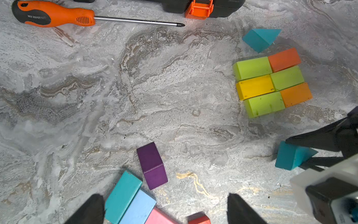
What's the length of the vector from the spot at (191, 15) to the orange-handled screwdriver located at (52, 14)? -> Approximately 21.3cm.
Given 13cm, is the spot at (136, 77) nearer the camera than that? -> no
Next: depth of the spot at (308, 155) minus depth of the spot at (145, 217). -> About 3.8cm further away.
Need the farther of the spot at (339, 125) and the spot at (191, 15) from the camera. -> It would be the spot at (191, 15).
